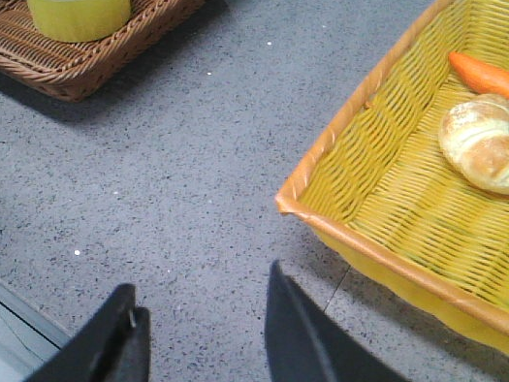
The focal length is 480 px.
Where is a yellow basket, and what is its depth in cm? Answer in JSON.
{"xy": [373, 226], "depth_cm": 36.0}
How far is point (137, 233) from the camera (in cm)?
38.0
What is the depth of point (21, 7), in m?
0.57
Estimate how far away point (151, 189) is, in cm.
40.8
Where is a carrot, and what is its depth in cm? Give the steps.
Position in the image: (479, 72)
Opposite edges: (473, 90), (484, 62)
Apparent size = sqrt((484 - 473)^2 + (90 - 62)^2) = 30 px
True size ≈ 2.7 cm
Depth = focal length * true size / apparent size = 480 * 2.7 / 30 = 43.2 cm
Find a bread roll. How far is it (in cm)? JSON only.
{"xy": [479, 142], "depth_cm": 36.8}
